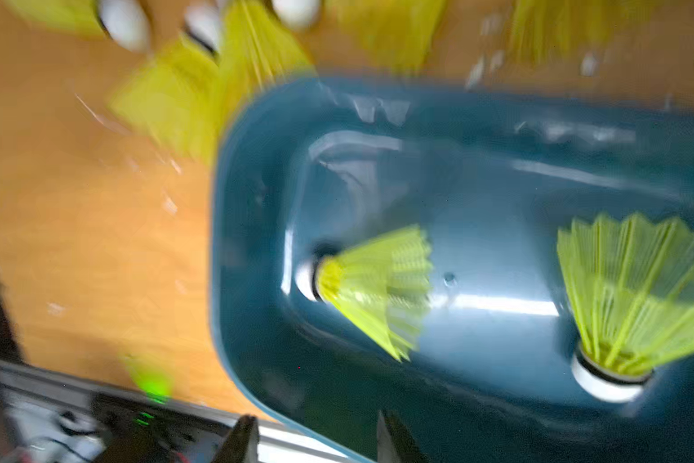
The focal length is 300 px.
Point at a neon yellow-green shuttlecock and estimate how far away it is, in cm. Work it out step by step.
Location: (651, 277)
Edges: (646, 219), (650, 370)
Span in pixels = √((650 - 646)² + (370 - 219)²) = 151 px
True span ≈ 6.3 cm
Depth = focal length × true span / span in pixels = 300 × 6.3 / 151 = 12.5 cm
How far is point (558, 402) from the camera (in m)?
0.173
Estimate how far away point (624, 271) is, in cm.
14.1
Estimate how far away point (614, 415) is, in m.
0.163
